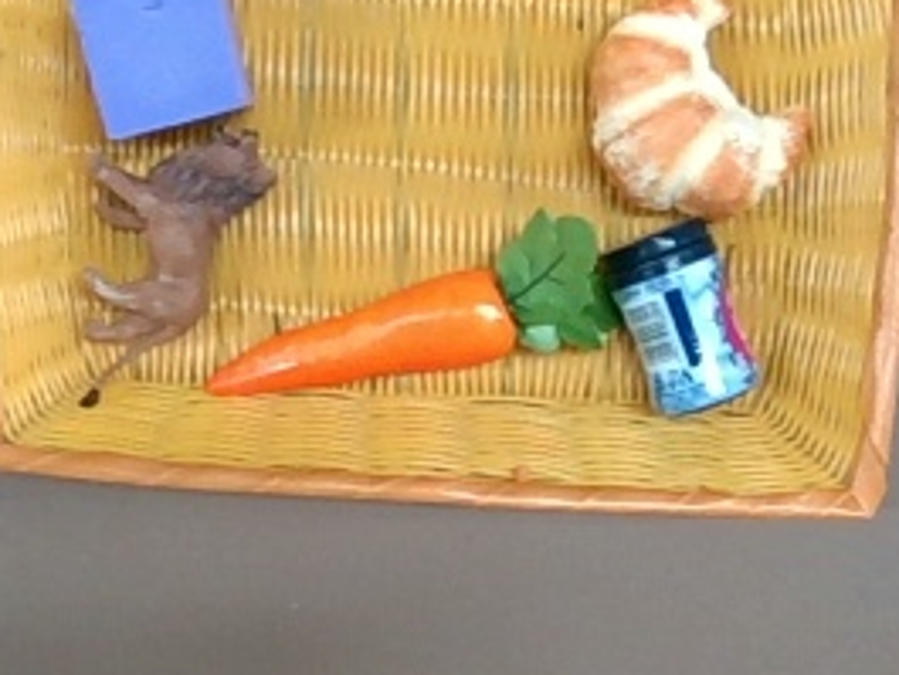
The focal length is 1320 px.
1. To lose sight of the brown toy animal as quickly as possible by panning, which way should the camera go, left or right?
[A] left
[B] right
B
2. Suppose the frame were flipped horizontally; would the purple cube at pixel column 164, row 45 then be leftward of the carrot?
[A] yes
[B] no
B
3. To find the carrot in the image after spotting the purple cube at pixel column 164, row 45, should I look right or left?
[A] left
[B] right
B
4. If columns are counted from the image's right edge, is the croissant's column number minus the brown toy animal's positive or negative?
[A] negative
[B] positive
A
